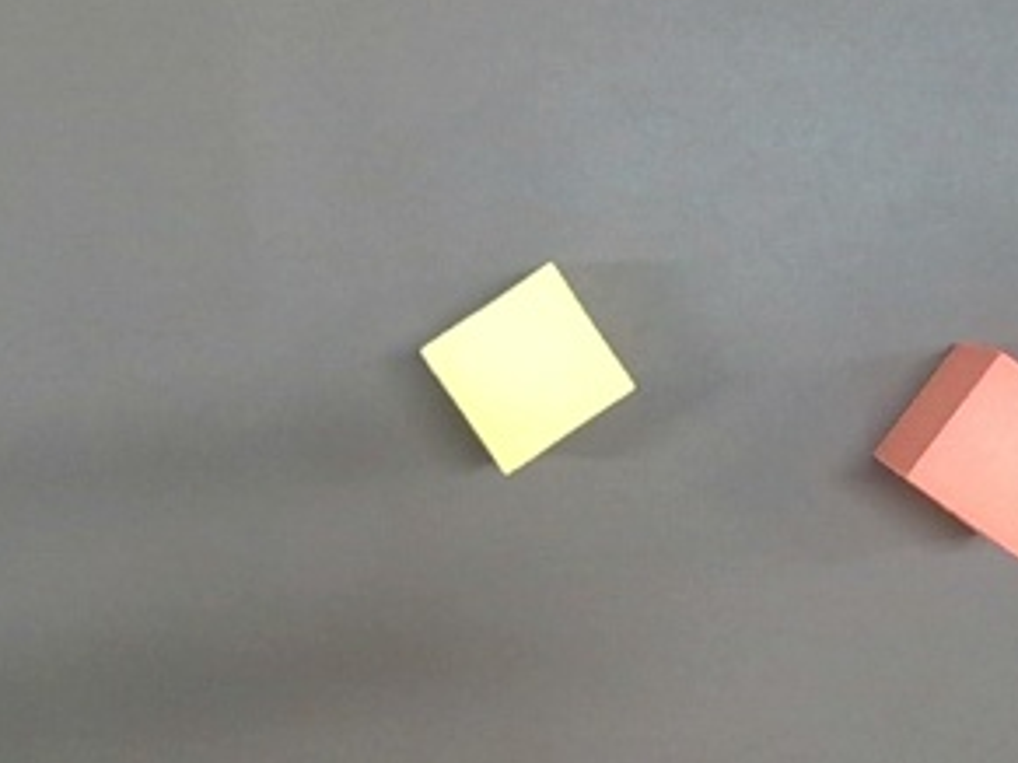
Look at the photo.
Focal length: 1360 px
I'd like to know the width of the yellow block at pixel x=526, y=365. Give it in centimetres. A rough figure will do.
6cm
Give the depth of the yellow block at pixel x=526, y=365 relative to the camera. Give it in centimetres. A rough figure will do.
53cm
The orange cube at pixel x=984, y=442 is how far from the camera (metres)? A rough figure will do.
0.54m
